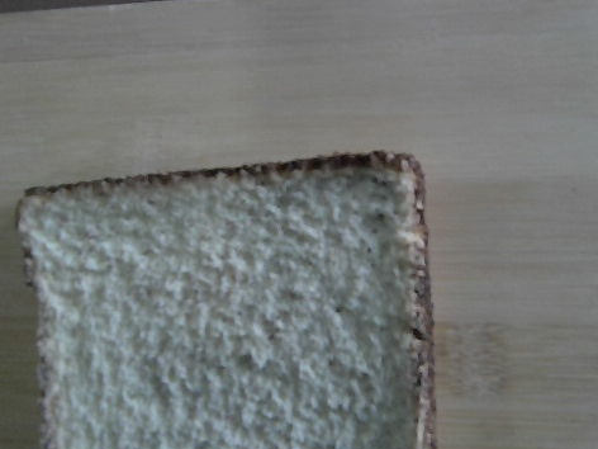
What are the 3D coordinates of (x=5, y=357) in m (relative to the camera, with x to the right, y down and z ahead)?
(-0.088, 0.040, 0.183)

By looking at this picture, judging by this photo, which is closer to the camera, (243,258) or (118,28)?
(243,258)

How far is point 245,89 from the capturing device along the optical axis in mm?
169

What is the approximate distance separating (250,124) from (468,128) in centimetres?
6.1

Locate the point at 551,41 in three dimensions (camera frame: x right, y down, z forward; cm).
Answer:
(6.7, -4.9, 15.2)

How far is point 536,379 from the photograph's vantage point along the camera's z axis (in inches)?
5.97

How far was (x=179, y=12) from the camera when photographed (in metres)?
0.174

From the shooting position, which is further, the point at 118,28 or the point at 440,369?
the point at 118,28

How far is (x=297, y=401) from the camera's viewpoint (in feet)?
0.490

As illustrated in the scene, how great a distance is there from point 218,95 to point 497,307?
0.098 m

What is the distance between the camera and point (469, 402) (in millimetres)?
155

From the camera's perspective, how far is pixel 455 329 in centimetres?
15.6

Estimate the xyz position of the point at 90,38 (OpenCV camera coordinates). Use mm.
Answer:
(-62, -56, 179)

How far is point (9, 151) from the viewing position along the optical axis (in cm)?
18.3

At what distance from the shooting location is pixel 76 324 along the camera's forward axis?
163 mm

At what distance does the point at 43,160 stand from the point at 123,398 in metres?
0.075

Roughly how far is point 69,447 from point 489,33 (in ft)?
0.520

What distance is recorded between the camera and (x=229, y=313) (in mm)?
153

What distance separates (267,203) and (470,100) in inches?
2.42

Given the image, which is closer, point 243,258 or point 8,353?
point 243,258
